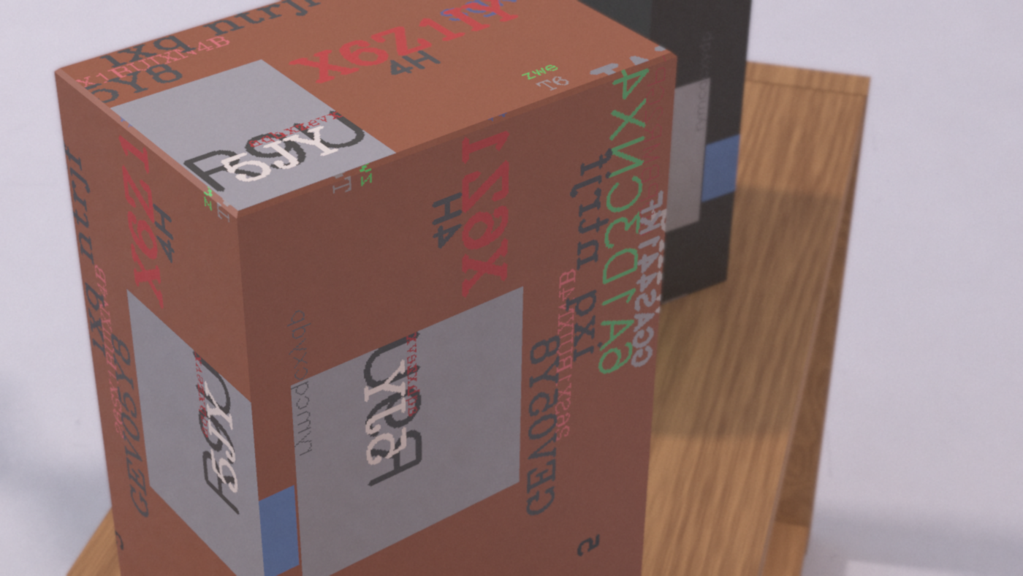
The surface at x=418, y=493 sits 14 in from the camera.
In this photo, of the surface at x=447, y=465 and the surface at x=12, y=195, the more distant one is the surface at x=12, y=195.
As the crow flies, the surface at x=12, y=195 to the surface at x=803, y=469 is 19 in.
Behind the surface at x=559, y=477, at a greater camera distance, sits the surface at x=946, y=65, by 32 in.
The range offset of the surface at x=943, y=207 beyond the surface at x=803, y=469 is 10 in.
